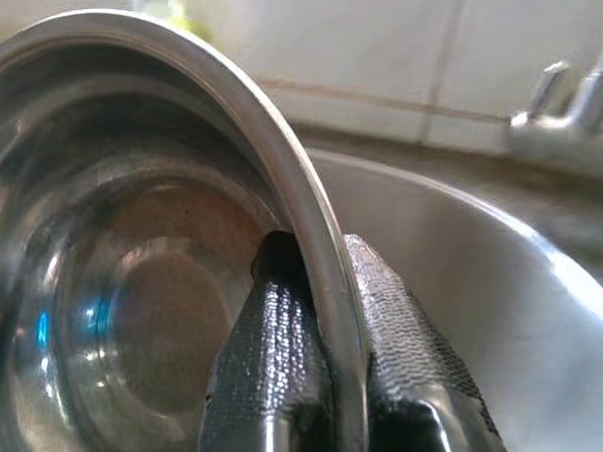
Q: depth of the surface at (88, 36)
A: Somewhere near 8.6 cm.
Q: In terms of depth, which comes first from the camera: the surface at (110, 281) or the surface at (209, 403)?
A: the surface at (209, 403)
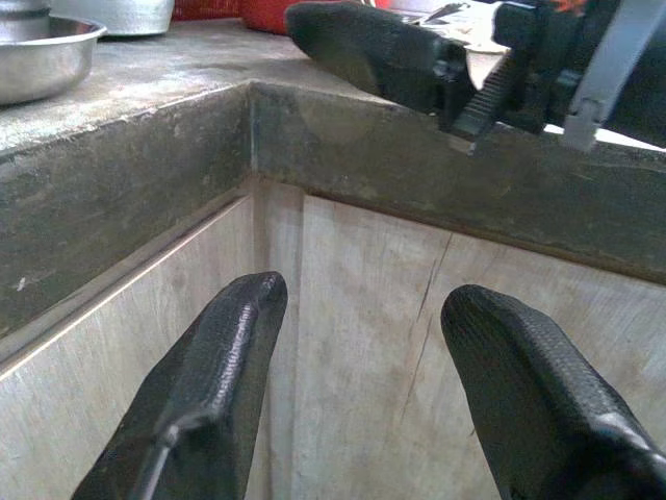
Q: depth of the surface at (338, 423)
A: Somewhere near 53.8 cm.
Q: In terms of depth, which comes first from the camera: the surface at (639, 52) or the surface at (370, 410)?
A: the surface at (639, 52)
